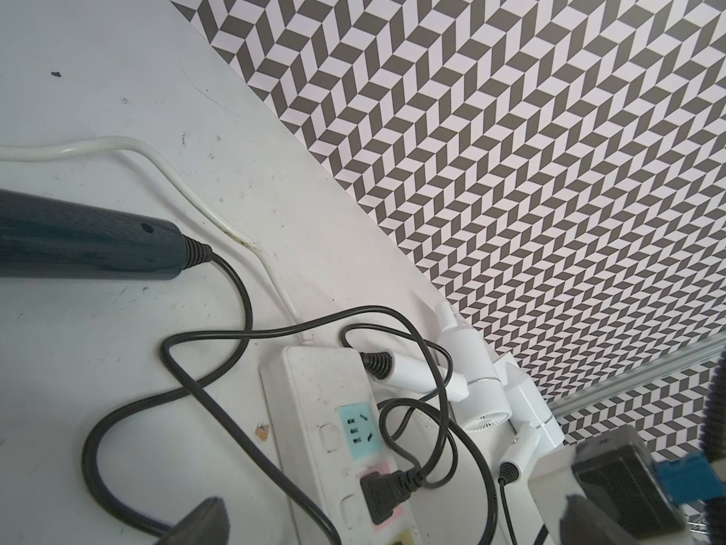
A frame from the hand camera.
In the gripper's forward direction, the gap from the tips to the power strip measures one hundred eighteen millimetres.
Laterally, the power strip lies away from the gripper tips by thirty-six millimetres to the left.
